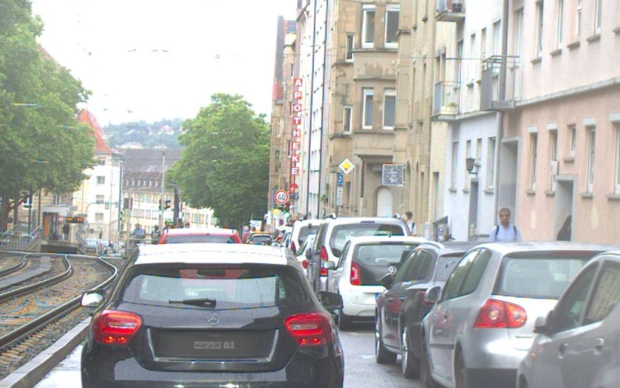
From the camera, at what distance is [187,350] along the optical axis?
13751mm

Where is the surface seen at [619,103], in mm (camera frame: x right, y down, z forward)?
(5340, -1549, 38451)

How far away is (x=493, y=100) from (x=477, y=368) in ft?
130

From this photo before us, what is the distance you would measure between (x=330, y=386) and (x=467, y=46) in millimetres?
50387

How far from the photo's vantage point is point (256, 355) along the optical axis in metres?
14.1

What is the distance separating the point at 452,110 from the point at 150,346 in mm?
53871

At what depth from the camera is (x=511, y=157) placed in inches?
2115

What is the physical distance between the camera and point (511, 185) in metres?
53.7

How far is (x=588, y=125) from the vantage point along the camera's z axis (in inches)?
1647

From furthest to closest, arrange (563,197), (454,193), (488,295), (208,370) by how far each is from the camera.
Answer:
(454,193)
(563,197)
(488,295)
(208,370)

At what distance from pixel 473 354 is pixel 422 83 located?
58.7 meters

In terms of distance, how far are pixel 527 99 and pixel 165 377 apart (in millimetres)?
34602

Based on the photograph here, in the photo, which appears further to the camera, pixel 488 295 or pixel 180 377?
pixel 488 295

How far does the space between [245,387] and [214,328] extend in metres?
0.50

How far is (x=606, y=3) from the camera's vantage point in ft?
132

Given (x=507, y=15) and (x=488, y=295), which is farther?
(x=507, y=15)

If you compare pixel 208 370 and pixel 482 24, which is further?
pixel 482 24

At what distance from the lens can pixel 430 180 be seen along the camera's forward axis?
2989 inches

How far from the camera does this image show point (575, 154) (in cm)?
4390

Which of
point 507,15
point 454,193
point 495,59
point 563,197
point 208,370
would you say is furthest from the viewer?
point 454,193

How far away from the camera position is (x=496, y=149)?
183ft

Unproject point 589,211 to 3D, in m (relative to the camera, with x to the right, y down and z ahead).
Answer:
(5.31, 0.33, 42.34)

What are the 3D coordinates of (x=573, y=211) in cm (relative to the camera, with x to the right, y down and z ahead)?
(508, 34, 4295)
